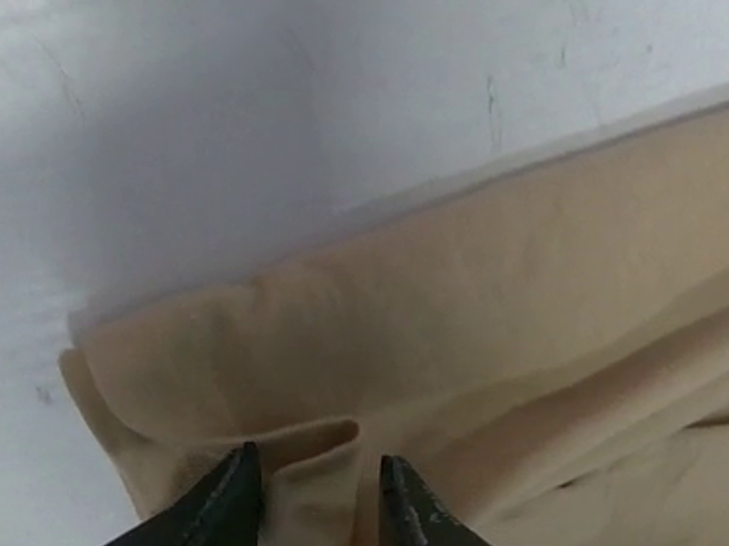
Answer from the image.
fingertip approach distance the tan cloth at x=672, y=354: 0.043 metres
the tan cloth sideways correction: right: 0.084 metres
